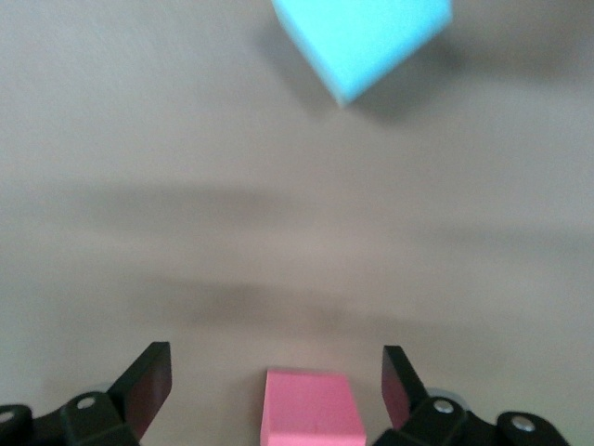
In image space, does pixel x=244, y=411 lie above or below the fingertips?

Below

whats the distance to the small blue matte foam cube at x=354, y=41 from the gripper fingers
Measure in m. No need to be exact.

Approx. 0.15 metres

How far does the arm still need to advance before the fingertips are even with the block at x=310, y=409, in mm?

Approx. 63 millimetres

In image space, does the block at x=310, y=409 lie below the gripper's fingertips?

Yes

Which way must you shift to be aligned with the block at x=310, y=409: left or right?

Right

